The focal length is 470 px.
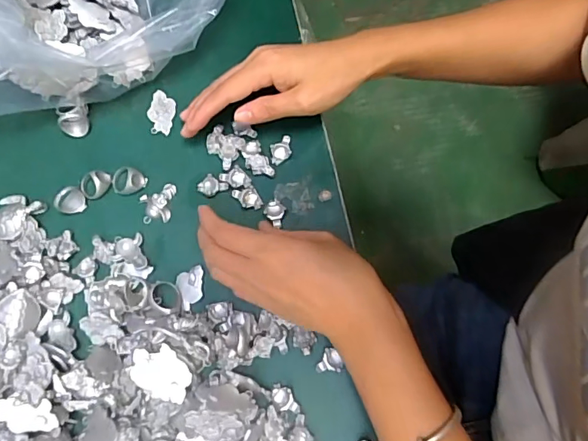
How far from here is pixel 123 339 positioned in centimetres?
35.4

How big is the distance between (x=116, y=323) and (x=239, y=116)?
18.0 centimetres

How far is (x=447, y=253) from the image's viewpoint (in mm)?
1065

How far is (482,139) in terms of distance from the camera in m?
1.137

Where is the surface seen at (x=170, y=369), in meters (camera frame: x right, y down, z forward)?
(-0.084, 0.102, 0.331)

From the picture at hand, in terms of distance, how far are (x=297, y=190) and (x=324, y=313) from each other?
0.119 metres

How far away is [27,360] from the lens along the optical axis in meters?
0.334

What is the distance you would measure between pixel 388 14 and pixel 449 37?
986mm

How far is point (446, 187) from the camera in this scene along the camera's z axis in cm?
113.2

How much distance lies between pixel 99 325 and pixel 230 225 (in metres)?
0.134

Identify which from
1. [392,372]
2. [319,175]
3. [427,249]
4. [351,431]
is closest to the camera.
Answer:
[392,372]

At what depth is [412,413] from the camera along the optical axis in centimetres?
28.1

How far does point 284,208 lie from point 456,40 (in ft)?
0.618

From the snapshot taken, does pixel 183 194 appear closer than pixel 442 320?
Yes

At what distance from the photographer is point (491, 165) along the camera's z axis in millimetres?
1126

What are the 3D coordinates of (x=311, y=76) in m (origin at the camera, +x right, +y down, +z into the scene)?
(0.013, -0.106, 0.341)

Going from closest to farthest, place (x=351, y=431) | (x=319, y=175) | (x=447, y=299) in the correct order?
(x=351, y=431), (x=319, y=175), (x=447, y=299)

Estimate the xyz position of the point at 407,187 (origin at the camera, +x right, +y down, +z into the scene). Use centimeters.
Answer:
(27.9, -8.2, 114.3)

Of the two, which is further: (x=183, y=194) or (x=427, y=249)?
(x=427, y=249)

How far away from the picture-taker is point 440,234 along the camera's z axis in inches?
42.94

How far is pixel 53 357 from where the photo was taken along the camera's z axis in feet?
1.139

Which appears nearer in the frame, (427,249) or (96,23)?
(96,23)

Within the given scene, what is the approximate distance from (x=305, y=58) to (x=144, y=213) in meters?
0.176
